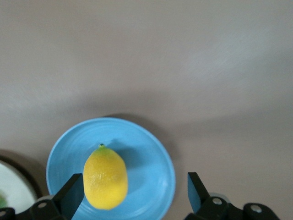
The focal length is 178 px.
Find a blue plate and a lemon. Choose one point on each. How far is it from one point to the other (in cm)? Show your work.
Blue plate: pixel (146, 156), depth ≈ 27.7 cm
Lemon: pixel (106, 178), depth ≈ 22.4 cm
Difference in the image plane ≈ 5.3 cm
Depth difference = 27.7 − 22.4 = 5.3 cm
Total distance = √(difference in the image plane² + depth difference²) = √(5.3² + 5.3²) = 7.5 cm
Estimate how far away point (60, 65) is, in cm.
27.6
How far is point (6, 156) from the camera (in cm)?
30.5
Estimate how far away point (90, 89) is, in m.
0.28
